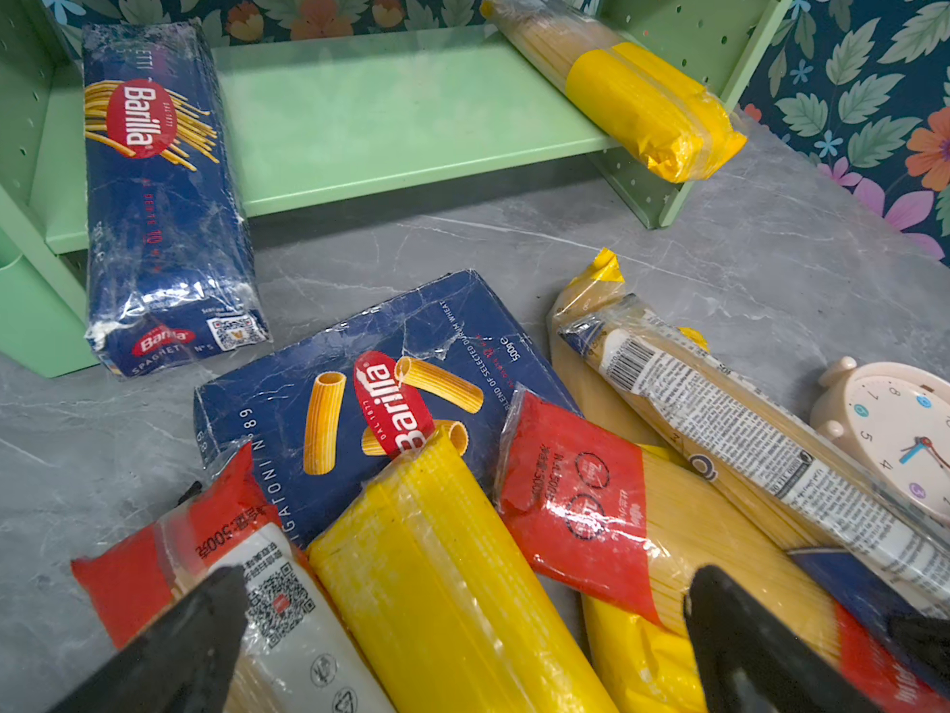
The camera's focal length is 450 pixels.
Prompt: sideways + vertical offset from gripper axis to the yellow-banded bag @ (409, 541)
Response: You'd move 27 mm to the left and 92 mm down.

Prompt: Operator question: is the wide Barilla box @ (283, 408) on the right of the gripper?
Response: No.

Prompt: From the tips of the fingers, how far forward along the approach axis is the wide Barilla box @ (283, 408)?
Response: 165 mm ahead.

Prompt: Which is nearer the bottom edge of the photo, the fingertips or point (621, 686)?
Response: Point (621, 686) is nearer the bottom of the photo than the fingertips.

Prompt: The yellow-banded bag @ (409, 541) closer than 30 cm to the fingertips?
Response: Yes.

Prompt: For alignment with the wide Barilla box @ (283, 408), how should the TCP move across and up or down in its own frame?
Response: To center the wide Barilla box @ (283, 408) on the tool axis, the gripper moves 109 mm to the left and 72 mm down.

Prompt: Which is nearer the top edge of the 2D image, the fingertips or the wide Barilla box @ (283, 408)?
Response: The wide Barilla box @ (283, 408) is closer to the top edge than the fingertips.

